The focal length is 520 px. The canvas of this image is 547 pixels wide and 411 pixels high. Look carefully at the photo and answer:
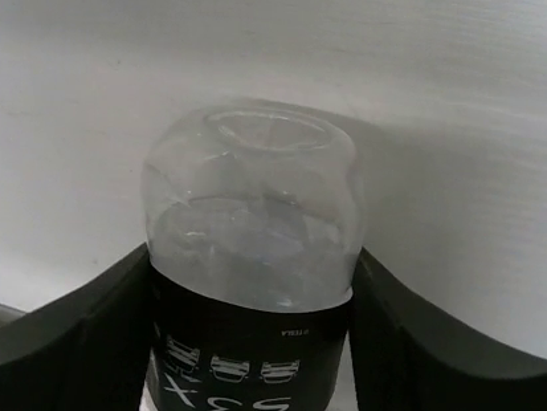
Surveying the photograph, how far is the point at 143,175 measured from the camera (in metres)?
0.183

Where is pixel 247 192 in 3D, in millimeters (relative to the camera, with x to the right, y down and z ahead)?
(-7, -3, 135)

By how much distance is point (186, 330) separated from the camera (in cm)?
12.5

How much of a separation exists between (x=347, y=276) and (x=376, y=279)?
0.024m

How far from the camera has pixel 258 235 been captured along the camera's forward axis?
0.127 m

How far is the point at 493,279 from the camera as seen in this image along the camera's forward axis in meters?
0.157

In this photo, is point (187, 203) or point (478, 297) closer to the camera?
point (187, 203)

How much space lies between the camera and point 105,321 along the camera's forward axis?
10.0 centimetres

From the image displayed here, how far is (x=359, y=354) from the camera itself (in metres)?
0.124

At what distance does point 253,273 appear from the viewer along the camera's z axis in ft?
0.404

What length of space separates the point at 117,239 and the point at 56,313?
10.7 centimetres

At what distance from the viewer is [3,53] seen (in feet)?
0.613

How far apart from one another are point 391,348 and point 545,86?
0.291 ft

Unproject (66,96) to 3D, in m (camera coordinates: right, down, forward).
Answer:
(-0.074, -0.039, 0.184)

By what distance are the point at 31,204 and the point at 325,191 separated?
127 mm

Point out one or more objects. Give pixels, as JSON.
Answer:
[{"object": "black-banded clear bottle", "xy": [250, 211]}]

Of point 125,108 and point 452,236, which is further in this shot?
point 125,108

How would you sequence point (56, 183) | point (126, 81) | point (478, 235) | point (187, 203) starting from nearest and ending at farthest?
point (187, 203) → point (478, 235) → point (126, 81) → point (56, 183)
